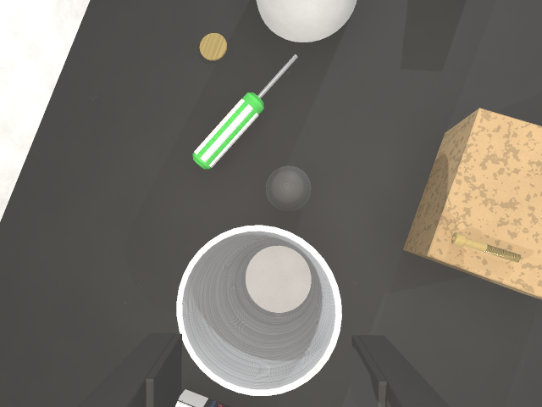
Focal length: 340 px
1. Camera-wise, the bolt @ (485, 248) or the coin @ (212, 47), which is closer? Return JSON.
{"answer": "bolt"}
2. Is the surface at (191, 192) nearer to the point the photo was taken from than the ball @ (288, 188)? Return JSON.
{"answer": false}
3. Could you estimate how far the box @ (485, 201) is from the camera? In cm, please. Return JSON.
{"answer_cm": 20.3}
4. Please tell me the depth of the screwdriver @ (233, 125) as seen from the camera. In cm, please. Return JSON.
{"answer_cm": 26.6}
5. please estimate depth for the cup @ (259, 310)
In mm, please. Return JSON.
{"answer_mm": 261}
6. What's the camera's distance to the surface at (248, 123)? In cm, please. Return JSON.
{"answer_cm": 27.1}
